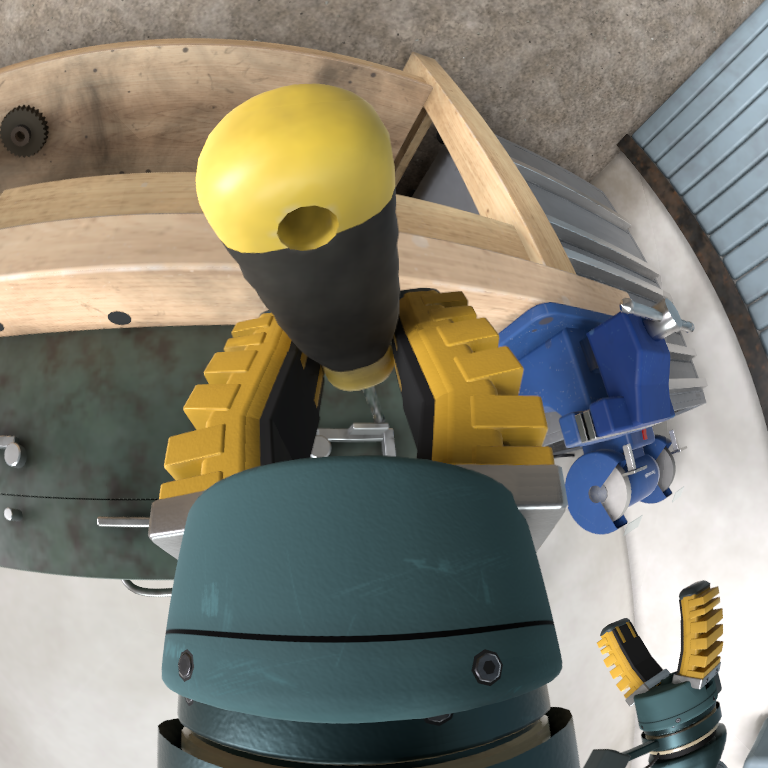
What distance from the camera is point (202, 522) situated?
0.149 ft

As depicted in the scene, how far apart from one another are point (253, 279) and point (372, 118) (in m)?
0.034

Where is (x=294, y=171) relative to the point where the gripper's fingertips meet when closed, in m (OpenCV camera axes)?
(-0.002, -0.018, -0.078)

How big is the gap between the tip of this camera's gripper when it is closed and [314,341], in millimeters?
36

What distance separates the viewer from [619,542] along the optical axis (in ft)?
3.430

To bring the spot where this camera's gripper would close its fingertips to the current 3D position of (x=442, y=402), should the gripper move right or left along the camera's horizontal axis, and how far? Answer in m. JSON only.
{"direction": "right", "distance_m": 0.022}

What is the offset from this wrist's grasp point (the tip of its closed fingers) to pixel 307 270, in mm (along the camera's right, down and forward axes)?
(-3, -9, -61)

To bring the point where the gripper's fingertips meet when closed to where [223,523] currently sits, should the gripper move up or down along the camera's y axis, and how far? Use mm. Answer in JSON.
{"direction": "down", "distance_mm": 28}

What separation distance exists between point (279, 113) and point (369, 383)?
0.313ft

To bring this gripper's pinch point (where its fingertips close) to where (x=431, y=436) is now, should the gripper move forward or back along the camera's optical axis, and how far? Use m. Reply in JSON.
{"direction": "back", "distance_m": 0.045}

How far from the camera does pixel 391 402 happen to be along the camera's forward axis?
0.878 feet

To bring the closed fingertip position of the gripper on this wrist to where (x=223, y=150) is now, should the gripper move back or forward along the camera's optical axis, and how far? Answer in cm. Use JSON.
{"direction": "back", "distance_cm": 7.8}

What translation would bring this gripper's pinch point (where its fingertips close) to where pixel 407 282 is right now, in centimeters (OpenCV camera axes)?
(2.6, -6.0, 12.3)

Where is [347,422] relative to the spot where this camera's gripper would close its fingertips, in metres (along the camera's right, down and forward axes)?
(-0.016, 0.036, 0.132)

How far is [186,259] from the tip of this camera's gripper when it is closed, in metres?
0.140

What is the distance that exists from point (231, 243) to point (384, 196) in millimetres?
24

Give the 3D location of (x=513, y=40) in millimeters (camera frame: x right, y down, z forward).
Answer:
(353, -937, 623)

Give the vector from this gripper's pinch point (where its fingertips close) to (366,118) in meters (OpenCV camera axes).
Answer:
(0.007, -0.029, -0.075)

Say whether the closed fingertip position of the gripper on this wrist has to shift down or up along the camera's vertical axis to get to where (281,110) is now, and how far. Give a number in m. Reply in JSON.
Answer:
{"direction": "up", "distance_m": 0.029}

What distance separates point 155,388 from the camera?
8.29 inches
